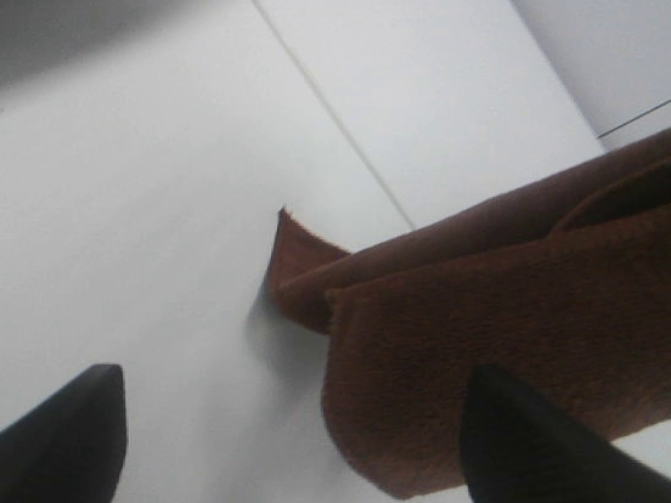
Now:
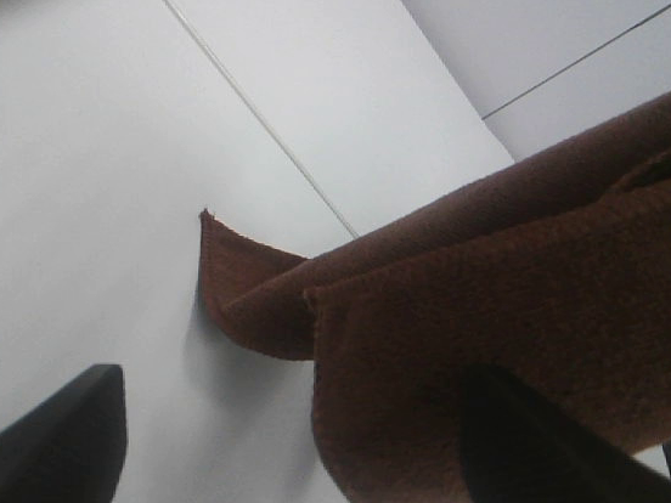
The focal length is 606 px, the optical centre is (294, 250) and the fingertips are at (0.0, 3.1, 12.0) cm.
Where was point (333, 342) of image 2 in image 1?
[342, 336]
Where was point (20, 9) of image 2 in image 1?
[146, 40]
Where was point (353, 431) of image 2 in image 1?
[351, 408]
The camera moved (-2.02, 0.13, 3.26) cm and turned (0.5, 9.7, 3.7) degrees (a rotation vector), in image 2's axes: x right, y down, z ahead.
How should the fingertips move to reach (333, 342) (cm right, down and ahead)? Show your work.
Match in image 1: (342, 336)
Lens distortion: small
With the camera's turn undone = (342, 336) rotated by (-0.5, -9.7, -3.7) degrees = (245, 341)
Shift in x = 245 - 333 = -88 px
Pixels from centre = 245 - 294 = -49 px
Depth = (focal length · move right - pixels from centre · move ahead) / shift = (606 · (-2.02) - (-49) · 3.26) / (-88) = (-1224.12 - (-159.74)) / (-88) = -1064.38 / (-88) = 12.1 cm
Right of the camera = (x - centre x) · depth / focal length = (333 - 294) · 12.1 / 606 = 0.8 cm
Down from the camera = (y - centre y) · depth / focal length = (342 - 250) · 12.1 / 606 = 1.8 cm
From the fingertips = (right, down, depth) - fingertips = (0.8, 1.8, 12.1) - (0.0, 3.1, 12.0) = (0.8, -1.3, 0.1) cm
Between the fingers? maybe
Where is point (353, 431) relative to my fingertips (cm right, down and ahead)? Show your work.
Match in image 1: (351, 408)
Lens distortion: small
With the camera's turn undone = (351, 408) rotated by (-0.5, -9.7, -3.7) degrees = (258, 412)
Shift in x = 258 - 353 = -95 px
Pixels from centre = 258 - 294 = -36 px
Depth = (focal length · move right - pixels from centre · move ahead) / shift = (606 · (-2.02) - (-36) · 3.26) / (-95) = (-1224.12 - (-117.36)) / (-95) = -1106.76 / (-95) = 11.7 cm
Right of the camera = (x - centre x) · depth / focal length = (353 - 294) · 11.7 / 606 = 1.1 cm
Down from the camera = (y - centre y) · depth / focal length = (431 - 250) · 11.7 / 606 = 3.5 cm
From the fingertips = (right, down, depth) - fingertips = (1.1, 3.5, 11.7) - (0.0, 3.1, 12.0) = (1.1, 0.4, -0.3) cm
Between the fingers? yes
